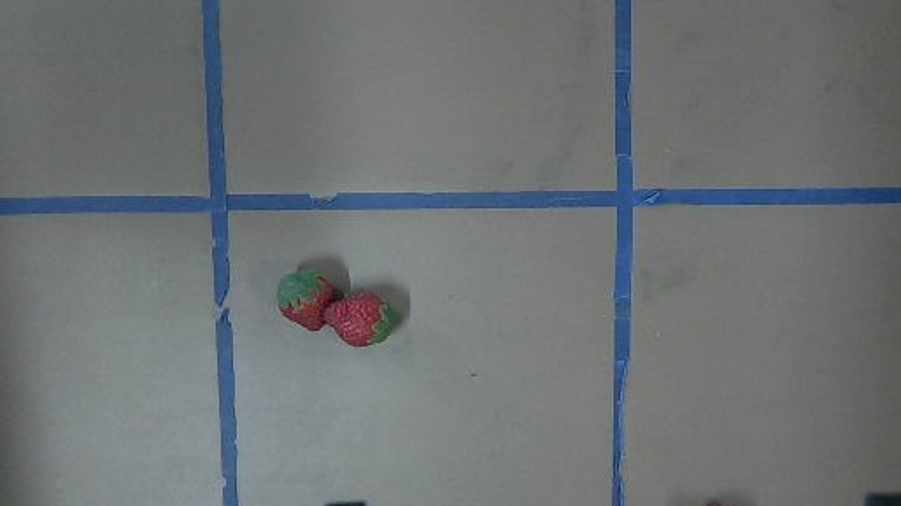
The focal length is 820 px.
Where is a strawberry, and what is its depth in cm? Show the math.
Location: (307, 293)
Edges: (279, 283), (325, 308)
Apparent size = √((325 − 279)² + (308 − 283)²) = 52 px
Physical size ≈ 3.0 cm
Distance = focal length × physical size ÷ apparent size = 820 × 3.0 ÷ 52 = 47.3 cm
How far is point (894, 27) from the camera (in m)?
0.48
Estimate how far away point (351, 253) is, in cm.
49.1
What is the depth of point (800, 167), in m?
0.49
